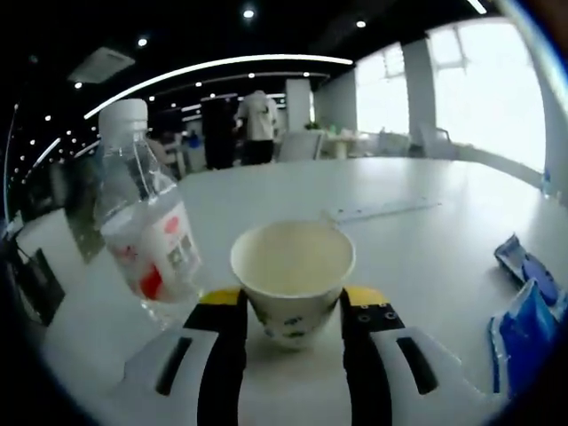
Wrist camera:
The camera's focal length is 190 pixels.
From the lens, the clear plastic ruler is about 31.4 cm away.
